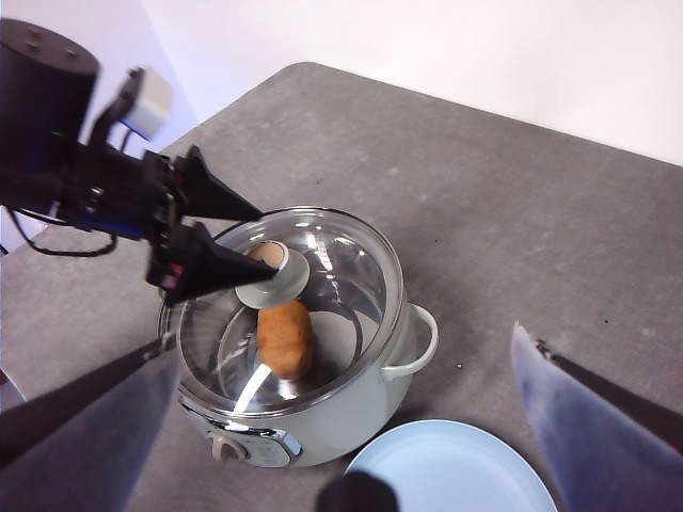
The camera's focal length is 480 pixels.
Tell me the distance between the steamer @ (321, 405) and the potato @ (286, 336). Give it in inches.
3.6
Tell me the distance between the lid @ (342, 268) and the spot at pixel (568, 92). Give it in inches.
17.6
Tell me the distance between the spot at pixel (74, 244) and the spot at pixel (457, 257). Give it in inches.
23.6
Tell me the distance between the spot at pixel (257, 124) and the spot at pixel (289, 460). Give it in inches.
25.7
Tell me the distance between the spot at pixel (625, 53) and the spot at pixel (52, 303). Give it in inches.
33.5
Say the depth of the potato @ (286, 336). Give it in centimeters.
46.7
